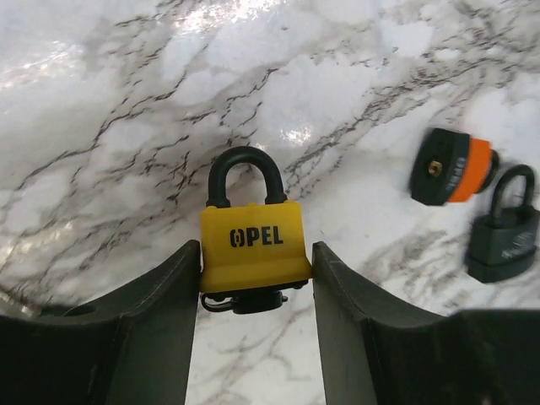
Operator: Estimate the camera's range to the spot at pixel (294, 27). Report lengths in centimeters. Just the number.
Robot: 15.0
Operator: From the camera, how far is the spot at pixel (203, 53)? Report lengths in centimeters. Just the number.
Robot: 14.1
Operator: what is distance between the spot at pixel (171, 24) and the spot at pixel (128, 383)
Report lengths in centimeters. Just the number.
Robot: 12.8
Operator: How far is the spot at pixel (137, 372) from where the picture was taken? Report lengths in centimeters. Just the number.
Robot: 7.6
Operator: So how far is the spot at pixel (203, 53) from the spot at pixel (137, 372)? Report lengths in centimeters. Just the number.
Robot: 12.3
